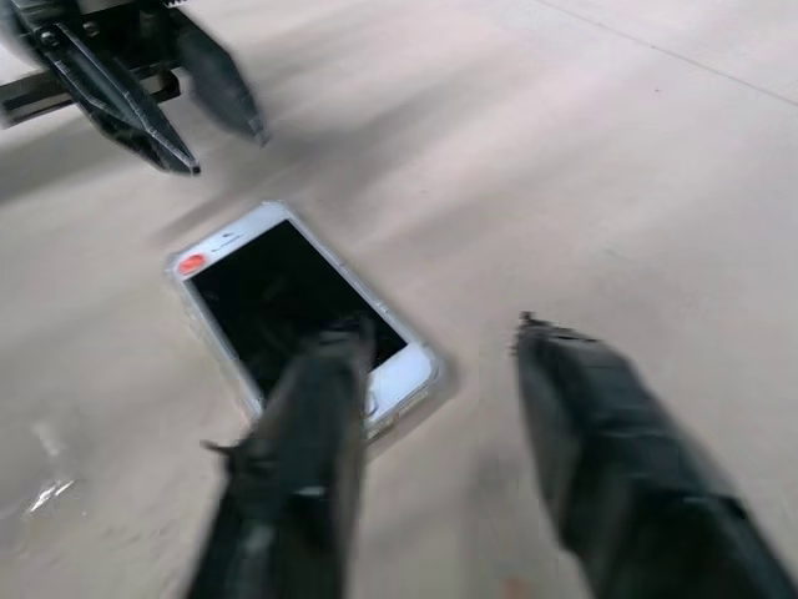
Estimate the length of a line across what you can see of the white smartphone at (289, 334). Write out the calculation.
True size ≈ 5.6 cm
Edges: (242, 382), (352, 273)
Apparent size = sqrt((352 - 242)^2 + (382 - 273)^2) = 155 px
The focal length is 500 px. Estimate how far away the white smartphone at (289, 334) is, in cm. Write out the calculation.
Distance = focal length * true size / apparent size = 500 * 5.6 / 155 = 18.1 cm
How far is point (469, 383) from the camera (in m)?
0.154
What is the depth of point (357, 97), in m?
0.264
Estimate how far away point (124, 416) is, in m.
0.172
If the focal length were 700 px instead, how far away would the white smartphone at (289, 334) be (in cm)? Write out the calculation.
Distance = focal length * true size / apparent size = 700 * 5.6 / 155 = 25.3 cm
